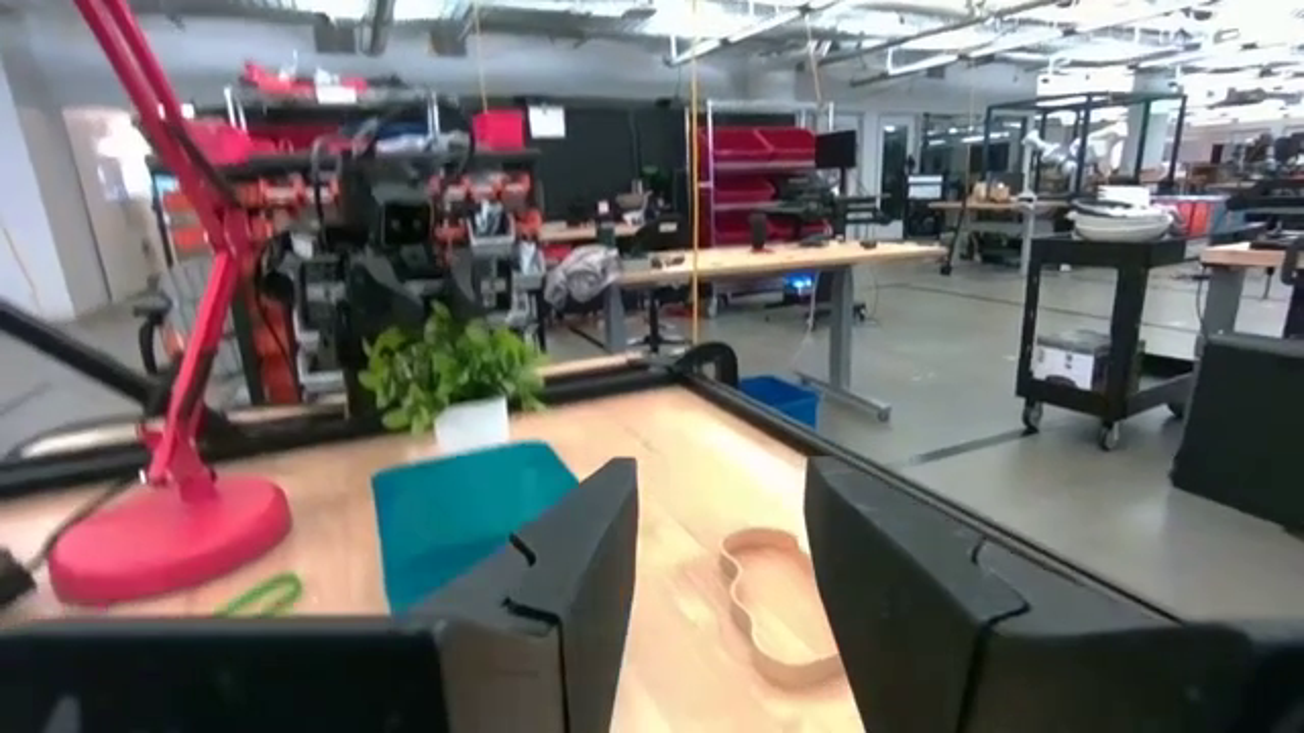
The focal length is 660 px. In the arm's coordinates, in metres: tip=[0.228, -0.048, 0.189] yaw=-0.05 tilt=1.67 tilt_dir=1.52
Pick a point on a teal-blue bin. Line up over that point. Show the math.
Teal-blue bin: pixel (459, 499)
Spot straight below the gripper: below the image
Error right in the image ≈ -0.166 m
Error up in the image ≈ 0.345 m
Image right, in the arm's axes = (cos(yaw), sin(yaw)) = (cos(-0.05), sin(-0.05)) = (0.999, -0.050)
Image up, in the arm's axes = (-sin(yaw), cos(yaw)) = (0.050, 0.999)
Move = error right × image right + error up × image up = -0.166 × (0.999, -0.050) + 0.345 × (0.050, 0.999) = (-0.149, 0.353) m
Target = tip + move = (0.228, -0.048) + (-0.149, 0.353) = (0.079, 0.305) m
Length of the move = √((-0.149)² + 0.353²) = 0.383 m
Lined up already (within 0.02 m)? 0.383 ≥ 0.02, so no
